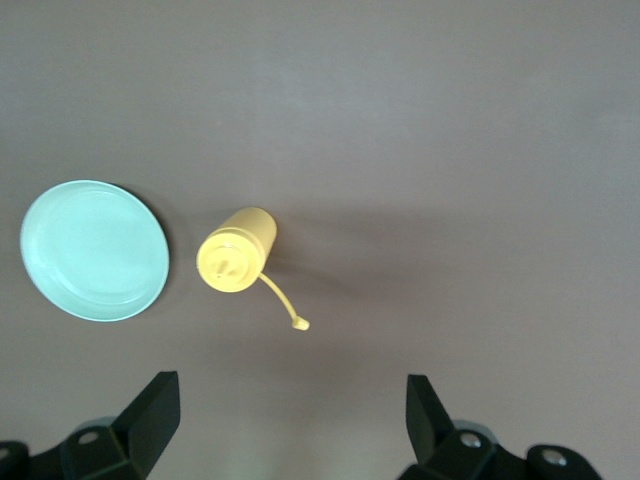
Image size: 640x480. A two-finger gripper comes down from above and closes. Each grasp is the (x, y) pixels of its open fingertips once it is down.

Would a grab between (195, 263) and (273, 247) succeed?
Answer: Yes

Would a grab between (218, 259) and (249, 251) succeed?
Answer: No

